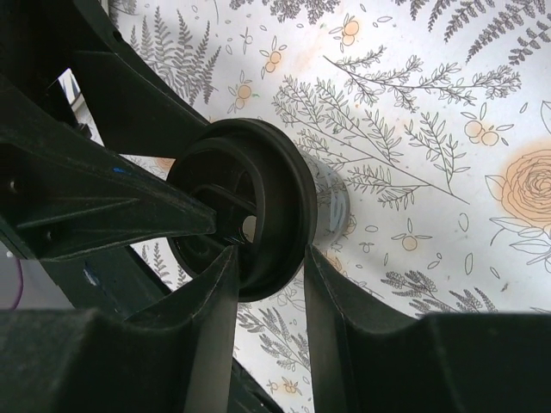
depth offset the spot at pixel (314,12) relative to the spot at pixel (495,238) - 5 centimeters
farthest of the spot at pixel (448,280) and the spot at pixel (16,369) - the spot at pixel (448,280)
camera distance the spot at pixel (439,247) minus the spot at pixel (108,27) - 5 centimeters
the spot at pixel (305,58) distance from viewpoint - 25 centimeters
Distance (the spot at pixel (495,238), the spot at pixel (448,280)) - 4 centimeters
